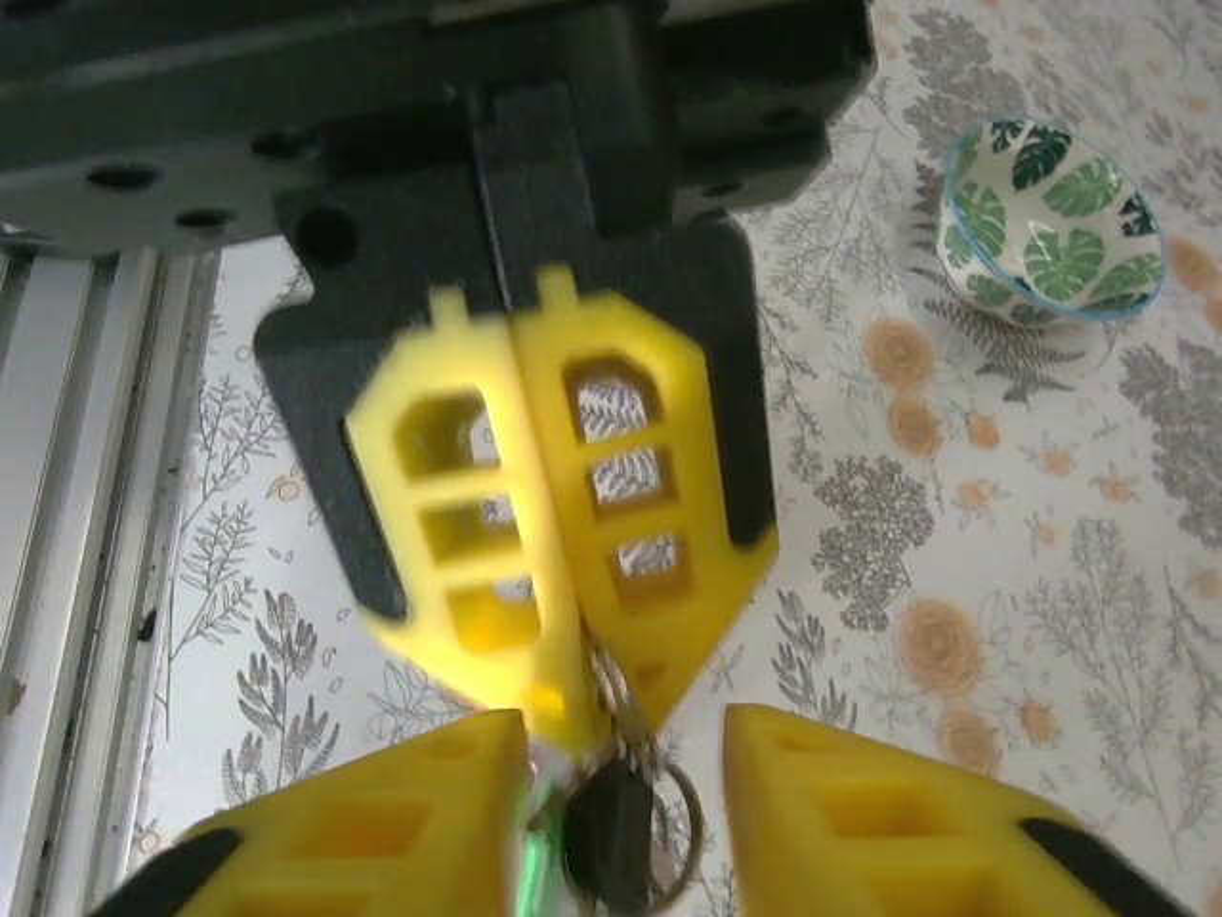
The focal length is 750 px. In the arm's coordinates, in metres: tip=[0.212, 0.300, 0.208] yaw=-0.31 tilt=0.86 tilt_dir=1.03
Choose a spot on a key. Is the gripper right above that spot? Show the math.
Key: at (608, 812)
Where the gripper would land: (619, 743)
Offset right in the image ≈ 0.000 m
Offset up in the image ≈ -0.009 m
Image right, in the arm's axes = (cos(yaw), sin(yaw)) = (cos(-0.31), sin(-0.31)) = (0.952, -0.305)
Image up, in the arm's axes = (-sin(yaw), cos(yaw)) = (0.305, 0.952)
Move = offset right * image right + offset up * image up = 0.000 * (0.952, -0.305) + (-0.009) * (0.305, 0.952) = (-0.003, -0.009) m
Target = tip + move = (0.212, 0.300) + (-0.003, -0.009) = (0.209, 0.291) m
Length of the move = sqrt((-0.003)^2 + (-0.009)^2) = 0.009 m
Lined up (within 0.02 m)? 0.009 < 0.02, so yes
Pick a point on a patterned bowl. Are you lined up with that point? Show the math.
Patterned bowl: at (1051, 237)
Where the gripper would land: (619, 743)
Offset right in the image ≈ 0.297 m
Offset up in the image ≈ 0.264 m
Image right, in the arm's axes = (cos(yaw), sin(yaw)) = (cos(-0.31), sin(-0.31)) = (0.952, -0.305)
Image up, in the arm's axes = (-sin(yaw), cos(yaw)) = (0.305, 0.952)
Move = offset right * image right + offset up * image up = 0.297 * (0.952, -0.305) + 0.264 * (0.305, 0.952) = (0.363, 0.161) m
Target = tip + move = (0.212, 0.300) + (0.363, 0.161) = (0.575, 0.461) m
Length of the move = sqrt(0.363^2 + 0.161^2) = 0.397 m
Lined up (within 0.02 m)? 0.397 >= 0.02, so no
